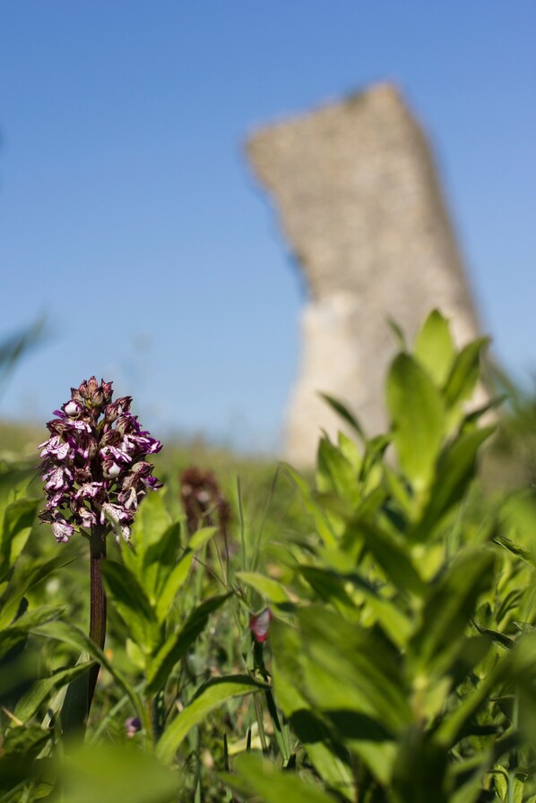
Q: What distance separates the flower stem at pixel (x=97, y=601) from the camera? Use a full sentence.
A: The estimated depth of the flower stem at pixel (x=97, y=601) from the camera is 77.7 cm.
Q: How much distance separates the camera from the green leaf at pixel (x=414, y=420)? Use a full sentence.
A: The image puts the green leaf at pixel (x=414, y=420) at a depth of 60.9 cm.
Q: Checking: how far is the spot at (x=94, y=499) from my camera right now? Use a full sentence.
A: The spot at (x=94, y=499) is at a depth of 79.5 cm.
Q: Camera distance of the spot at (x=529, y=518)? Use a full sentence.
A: Relative to the camera, the spot at (x=529, y=518) sits at a depth of 63.5 cm.
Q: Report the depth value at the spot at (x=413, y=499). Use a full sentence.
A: Looking through the camera, the spot at (x=413, y=499) is about 62.4 cm away.
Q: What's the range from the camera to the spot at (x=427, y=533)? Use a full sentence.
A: In camera coordinates, the spot at (x=427, y=533) has a depth of 61.1 cm.
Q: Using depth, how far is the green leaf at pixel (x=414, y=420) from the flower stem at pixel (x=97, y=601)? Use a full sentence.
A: The real-world distance between the green leaf at pixel (x=414, y=420) and the flower stem at pixel (x=97, y=601) is approximately 26.3 cm.
